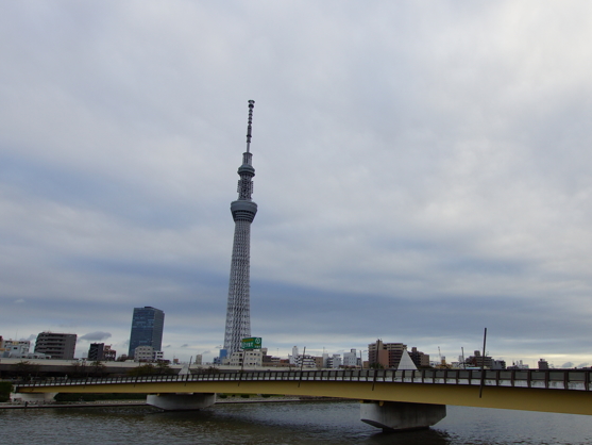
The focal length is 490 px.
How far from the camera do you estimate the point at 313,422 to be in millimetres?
75582

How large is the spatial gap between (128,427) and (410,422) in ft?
124

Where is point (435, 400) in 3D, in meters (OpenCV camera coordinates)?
(14.52, 18.51, 47.93)

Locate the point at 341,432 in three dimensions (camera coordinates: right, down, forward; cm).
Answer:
(618, 2716, 6110)

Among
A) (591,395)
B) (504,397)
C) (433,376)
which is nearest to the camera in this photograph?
(591,395)

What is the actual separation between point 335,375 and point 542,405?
1196 inches

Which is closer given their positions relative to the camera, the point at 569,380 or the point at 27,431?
the point at 569,380

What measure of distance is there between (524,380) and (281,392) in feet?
133

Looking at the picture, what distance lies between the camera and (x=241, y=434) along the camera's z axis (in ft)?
194

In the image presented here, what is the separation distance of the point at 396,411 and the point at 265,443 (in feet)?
57.7

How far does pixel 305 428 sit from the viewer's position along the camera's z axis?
6609cm

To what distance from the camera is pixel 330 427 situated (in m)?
67.3

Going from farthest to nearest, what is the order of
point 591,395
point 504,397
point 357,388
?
point 357,388 > point 504,397 > point 591,395

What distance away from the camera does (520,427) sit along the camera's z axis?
211 feet

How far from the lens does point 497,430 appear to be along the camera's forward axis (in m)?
61.6

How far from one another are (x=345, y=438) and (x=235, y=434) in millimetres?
13541

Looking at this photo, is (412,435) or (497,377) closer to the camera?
(497,377)

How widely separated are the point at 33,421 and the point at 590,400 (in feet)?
245

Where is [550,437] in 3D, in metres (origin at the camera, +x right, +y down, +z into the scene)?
(30.68, 25.98, 54.16)

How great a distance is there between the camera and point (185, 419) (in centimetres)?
7947

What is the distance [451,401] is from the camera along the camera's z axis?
151 feet

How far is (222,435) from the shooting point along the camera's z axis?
58.7 metres

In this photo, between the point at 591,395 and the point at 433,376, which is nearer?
the point at 591,395
